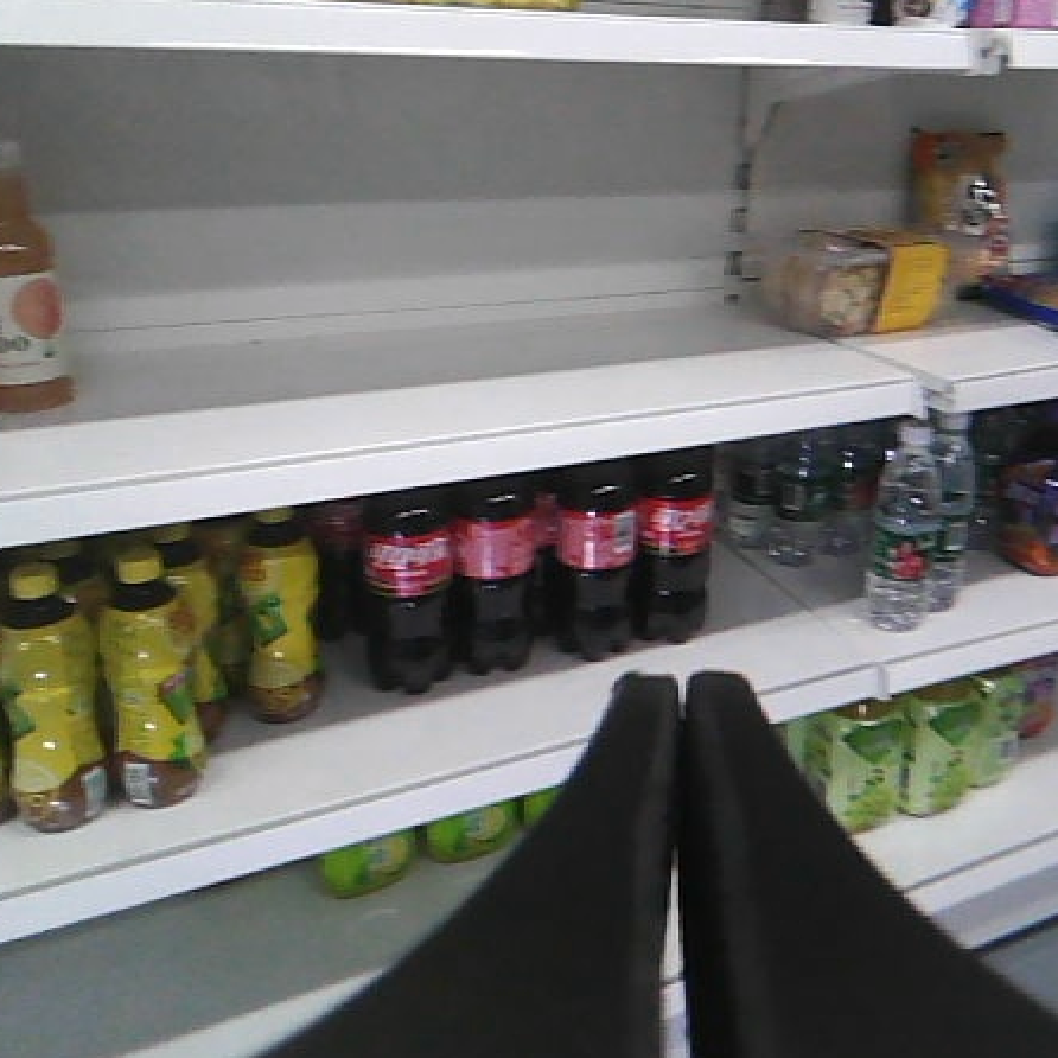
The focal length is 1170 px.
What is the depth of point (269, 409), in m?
0.915
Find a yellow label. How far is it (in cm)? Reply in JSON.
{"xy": [145, 646], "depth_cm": 86.7}
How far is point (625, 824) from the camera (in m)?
0.086
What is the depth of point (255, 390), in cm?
95.4
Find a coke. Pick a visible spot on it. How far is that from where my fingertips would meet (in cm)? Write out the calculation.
Where the fingertips would meet: at (680, 759), depth ~ 12.0 cm
Coke: at (409, 537), depth ~ 102.2 cm
Forward = object depth - fingertip depth = 102.2 - 12.0 = 90.2 cm
Right of the fingertips ~ -23.5 cm
Down from the fingertips ~ 3.1 cm
Distance = sqrt(forward**2 + right**2 + down**2) = sqrt(90.2**2 + (-23.5)**2 + 3.1**2) = 93.3 cm
